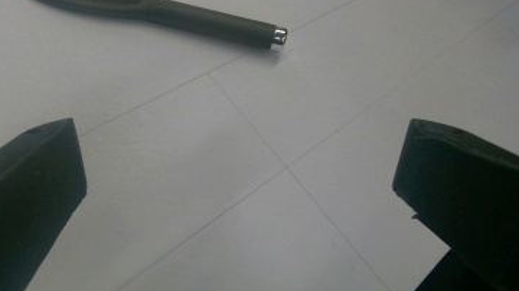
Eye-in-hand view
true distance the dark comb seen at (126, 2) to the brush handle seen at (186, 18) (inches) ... 2.0
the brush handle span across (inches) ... 0.7
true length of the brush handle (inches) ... 4.2
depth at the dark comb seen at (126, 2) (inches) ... 9.6
